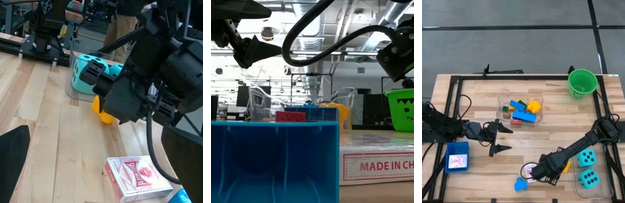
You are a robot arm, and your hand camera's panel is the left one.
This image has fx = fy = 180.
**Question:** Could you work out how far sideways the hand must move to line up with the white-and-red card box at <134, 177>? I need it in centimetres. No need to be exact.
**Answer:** 7 centimetres right.

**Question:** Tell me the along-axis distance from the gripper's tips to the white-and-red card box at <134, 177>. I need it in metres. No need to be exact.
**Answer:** Around 0.13 metres.

